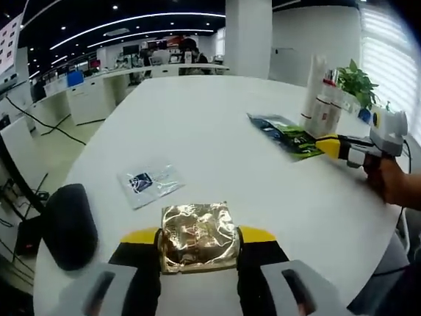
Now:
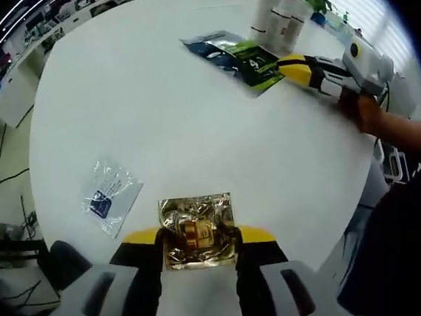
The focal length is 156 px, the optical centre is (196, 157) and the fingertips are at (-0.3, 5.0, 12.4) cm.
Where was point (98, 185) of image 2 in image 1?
[148, 171]
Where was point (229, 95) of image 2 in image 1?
[272, 155]
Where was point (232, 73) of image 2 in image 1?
[278, 143]
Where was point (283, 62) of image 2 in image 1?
[319, 139]
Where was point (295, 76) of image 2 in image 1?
[328, 150]
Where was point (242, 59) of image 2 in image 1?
[289, 137]
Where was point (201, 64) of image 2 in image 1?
[257, 133]
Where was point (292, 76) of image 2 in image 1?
[325, 150]
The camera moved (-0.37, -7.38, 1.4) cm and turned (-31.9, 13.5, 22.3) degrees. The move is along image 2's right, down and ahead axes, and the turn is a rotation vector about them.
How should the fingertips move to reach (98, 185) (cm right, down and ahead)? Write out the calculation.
In image 1: (148, 171)
Lens distortion: noticeable, but triangulation still works here
With the camera's turn undone = (148, 171) rotated by (31.9, -13.5, -22.3) degrees = (90, 107)
Disparity in y = 107 − 185 = -78 px
Pixels from centre = 107 − 157 = -50 px
Depth = (focal length × move down − pixels from centre × move ahead) / disparity = (156 × (-7.38) − (-50) × 1.4) / (-78) = (-1151.28 − (-70)) / (-78) = -1081.28 / (-78) = 13.9 cm
Right of the camera ≈ -10.3 cm
Down from the camera ≈ 3.0 cm
From the fingertips = (right, down, depth) − fingertips = (-10.3, 3.0, 13.9) − (-0.3, 5.0, 12.4) = (-10.0, -2.0, 1.5) cm
Between the fingers? no
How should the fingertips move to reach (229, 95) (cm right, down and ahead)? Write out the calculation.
In image 1: (272, 155)
Lens distortion: small
With the camera's turn undone = (272, 155) rotated by (31.9, -13.5, -22.3) degrees = (217, 35)
Disparity in y = 35 − 95 = -60 px
Pixels from centre = 35 − 157 = -122 px
Depth = (focal length × move down − pixels from centre × move ahead) / disparity = (156 × (-7.38) − (-122) × 1.4) / (-60) = (-1151.28 − (-170.8)) / (-60) = -980.48 / (-60) = 16.3 cm
Right of the camera ≈ 3.8 cm
Down from the camera ≈ -6.9 cm
From the fingertips = (right, down, depth) − fingertips = (3.8, -6.9, 16.3) − (-0.3, 5.0, 12.4) = (4.1, -11.9, 3.9) cm
Between the fingers? no
